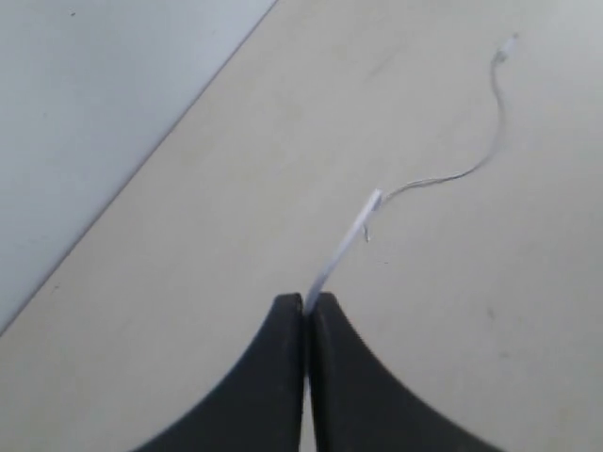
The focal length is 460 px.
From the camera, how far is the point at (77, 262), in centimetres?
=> 43.2 cm.
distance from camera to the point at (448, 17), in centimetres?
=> 47.4 cm.
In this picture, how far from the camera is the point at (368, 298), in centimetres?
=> 39.3 cm.
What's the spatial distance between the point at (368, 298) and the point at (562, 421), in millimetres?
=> 166 mm.
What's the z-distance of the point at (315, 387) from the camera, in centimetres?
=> 9.4 cm.
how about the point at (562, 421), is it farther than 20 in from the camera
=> No.
